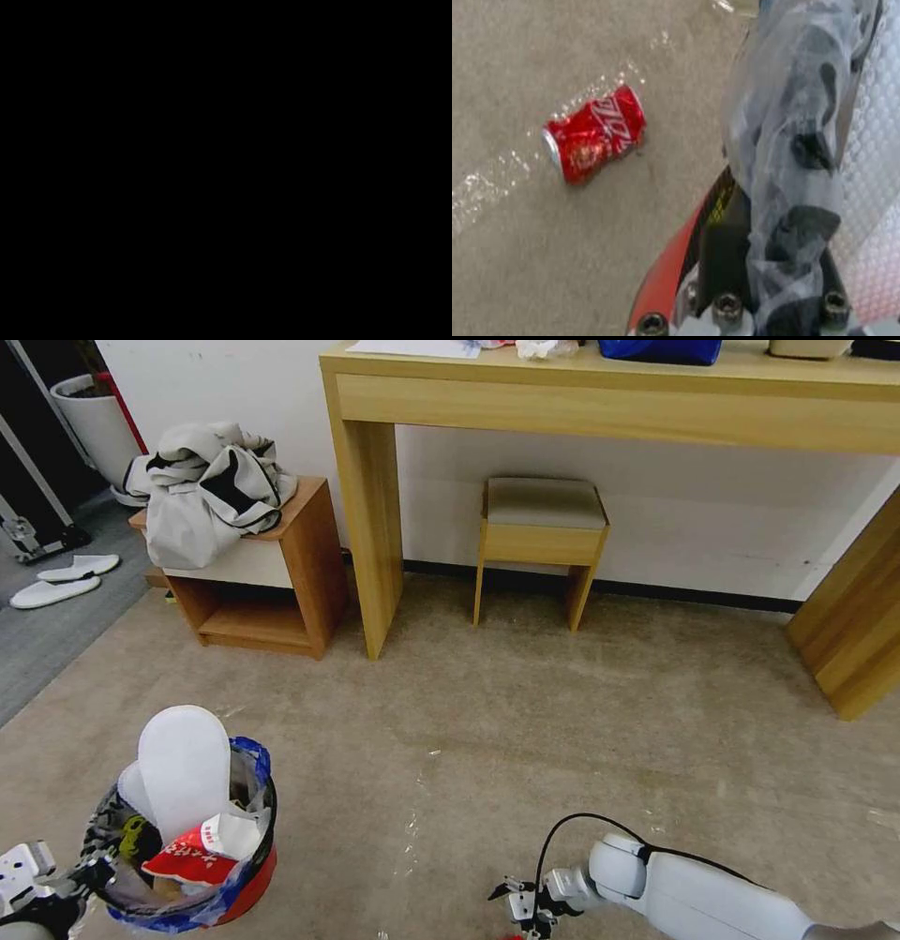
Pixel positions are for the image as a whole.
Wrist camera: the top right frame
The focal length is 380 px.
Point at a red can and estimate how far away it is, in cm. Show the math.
Position in the image: (593, 133)
Opposite edges: (553, 158), (643, 113)
Size in pixels = sqrt((643 - 553)^2 + (158 - 113)^2) = 101 px
Physical size ≈ 12.2 cm
Depth = focal length * physical size / size in pixels = 380 * 12.2 / 101 = 45.9 cm
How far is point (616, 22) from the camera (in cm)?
58.8
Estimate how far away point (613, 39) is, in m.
0.577
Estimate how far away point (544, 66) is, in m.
0.530
